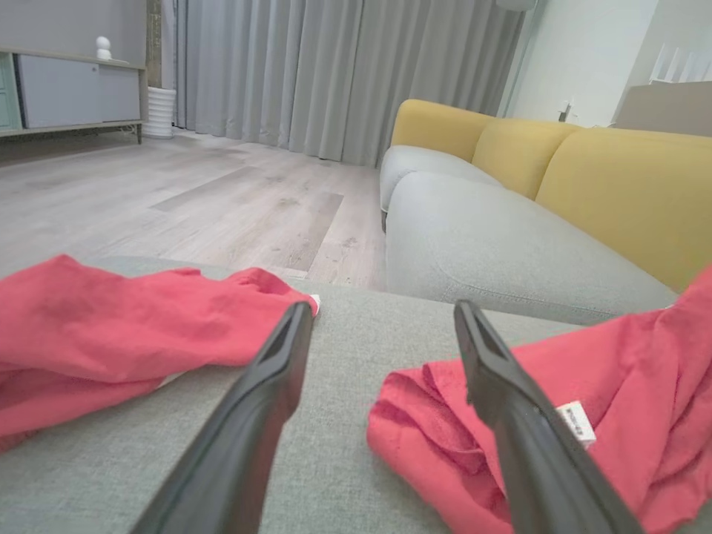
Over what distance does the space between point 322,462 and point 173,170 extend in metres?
2.30

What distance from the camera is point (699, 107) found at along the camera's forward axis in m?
1.14

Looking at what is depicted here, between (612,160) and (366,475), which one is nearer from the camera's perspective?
(366,475)

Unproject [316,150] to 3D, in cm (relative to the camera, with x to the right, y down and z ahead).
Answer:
(-37.6, -112.2, 359.8)

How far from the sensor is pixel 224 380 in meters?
0.23

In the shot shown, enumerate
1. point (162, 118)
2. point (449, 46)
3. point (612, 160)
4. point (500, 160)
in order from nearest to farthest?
1. point (612, 160)
2. point (500, 160)
3. point (162, 118)
4. point (449, 46)

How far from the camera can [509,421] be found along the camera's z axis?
69mm

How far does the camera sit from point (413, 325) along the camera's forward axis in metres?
0.34

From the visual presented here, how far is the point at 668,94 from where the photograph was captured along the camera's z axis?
4.263 ft

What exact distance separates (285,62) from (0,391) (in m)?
3.75

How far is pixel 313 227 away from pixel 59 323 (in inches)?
59.83

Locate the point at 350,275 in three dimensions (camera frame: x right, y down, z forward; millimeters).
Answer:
(-17, 32, 1289)

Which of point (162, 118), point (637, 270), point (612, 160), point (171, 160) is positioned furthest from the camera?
point (162, 118)

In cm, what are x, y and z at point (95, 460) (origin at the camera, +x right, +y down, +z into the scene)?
(-12.7, 9.4, 17.5)

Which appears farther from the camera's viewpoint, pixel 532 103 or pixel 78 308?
pixel 532 103

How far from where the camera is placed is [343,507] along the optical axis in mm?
169

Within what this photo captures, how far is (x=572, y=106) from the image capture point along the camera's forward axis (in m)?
2.00

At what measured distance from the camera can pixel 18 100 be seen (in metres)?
1.67

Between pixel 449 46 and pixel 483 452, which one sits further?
pixel 449 46

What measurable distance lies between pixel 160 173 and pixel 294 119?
177.3 centimetres

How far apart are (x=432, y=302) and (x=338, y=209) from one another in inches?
66.68

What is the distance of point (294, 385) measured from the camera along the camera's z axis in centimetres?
8.6

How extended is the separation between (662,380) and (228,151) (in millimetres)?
3160
